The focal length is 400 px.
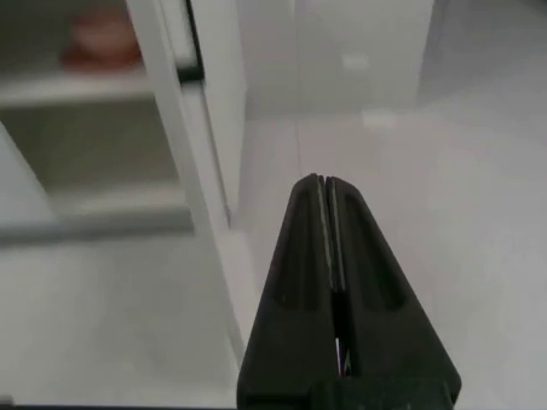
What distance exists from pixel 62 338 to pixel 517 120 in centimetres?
133.7

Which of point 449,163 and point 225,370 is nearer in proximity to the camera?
point 225,370

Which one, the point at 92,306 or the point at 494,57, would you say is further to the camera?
the point at 494,57

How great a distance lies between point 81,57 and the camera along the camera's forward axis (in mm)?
750

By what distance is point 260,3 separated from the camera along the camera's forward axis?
3.583ft

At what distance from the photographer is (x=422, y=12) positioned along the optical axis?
3.603ft

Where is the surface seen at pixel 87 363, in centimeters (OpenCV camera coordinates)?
(-35.4, 30.4, 76.4)

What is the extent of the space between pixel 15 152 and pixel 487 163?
3.649 feet

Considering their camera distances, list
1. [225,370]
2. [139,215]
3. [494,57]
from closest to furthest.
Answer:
[225,370] < [139,215] < [494,57]

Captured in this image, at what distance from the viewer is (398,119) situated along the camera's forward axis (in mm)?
1211

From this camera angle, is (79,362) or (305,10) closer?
(79,362)

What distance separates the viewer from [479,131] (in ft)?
3.72

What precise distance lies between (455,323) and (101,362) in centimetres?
68.5

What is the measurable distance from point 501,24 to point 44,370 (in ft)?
6.59

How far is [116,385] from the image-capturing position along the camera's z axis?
0.73 metres

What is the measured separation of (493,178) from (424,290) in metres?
0.42

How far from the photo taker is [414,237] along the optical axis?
0.89m

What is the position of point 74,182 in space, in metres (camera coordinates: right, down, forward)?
(-0.471, -0.055, 0.949)

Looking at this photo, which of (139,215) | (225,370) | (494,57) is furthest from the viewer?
(494,57)

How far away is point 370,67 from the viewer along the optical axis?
4.009 ft

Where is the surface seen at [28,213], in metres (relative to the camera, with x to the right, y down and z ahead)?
(-0.539, 0.019, 0.885)

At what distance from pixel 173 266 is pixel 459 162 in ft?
2.62

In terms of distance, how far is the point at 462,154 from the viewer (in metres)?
1.07
